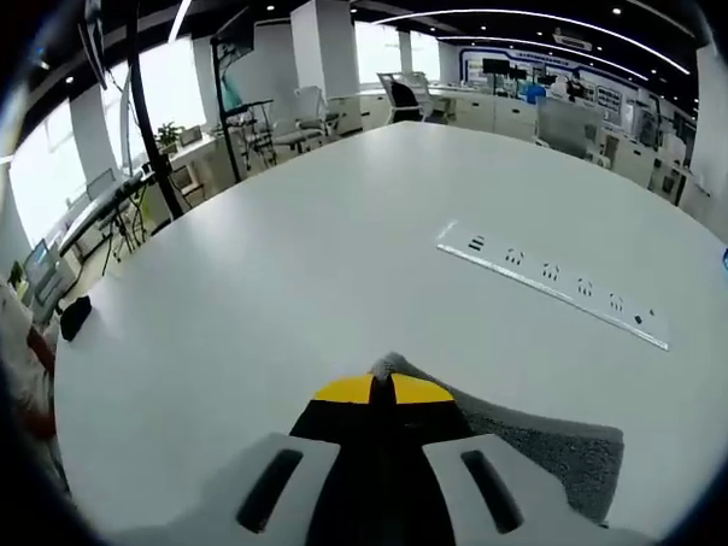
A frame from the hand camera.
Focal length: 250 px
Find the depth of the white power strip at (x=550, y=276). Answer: Around 0.199 m.
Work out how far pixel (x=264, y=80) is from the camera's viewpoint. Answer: Around 3.167 m.
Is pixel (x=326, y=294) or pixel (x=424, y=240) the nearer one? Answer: Pixel (x=326, y=294).
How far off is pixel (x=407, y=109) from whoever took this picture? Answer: Around 1.790 m.
